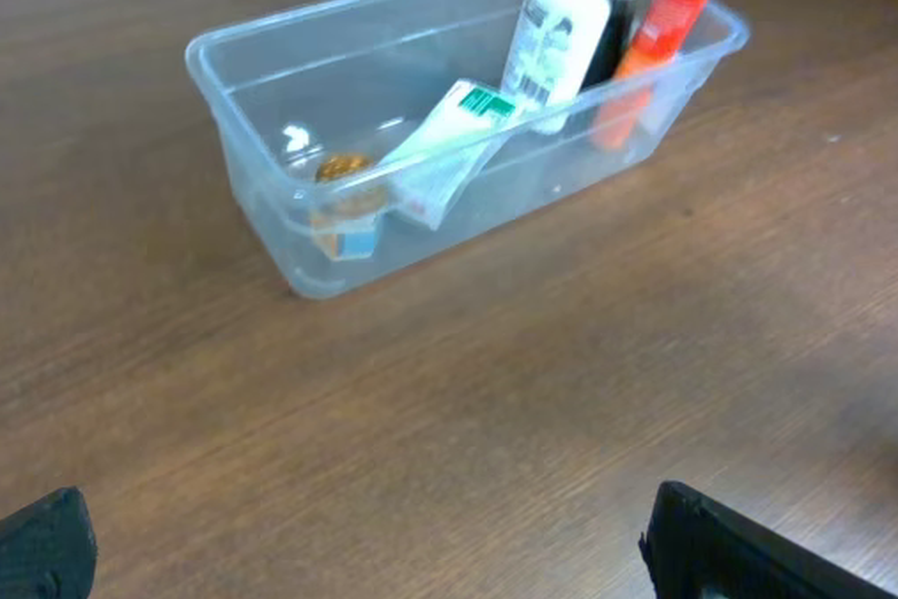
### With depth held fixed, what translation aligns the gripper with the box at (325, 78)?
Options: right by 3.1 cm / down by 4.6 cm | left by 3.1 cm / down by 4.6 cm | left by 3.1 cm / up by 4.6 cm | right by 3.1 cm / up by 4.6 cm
left by 3.1 cm / up by 4.6 cm

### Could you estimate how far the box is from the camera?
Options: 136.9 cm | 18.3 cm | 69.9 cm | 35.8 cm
35.8 cm

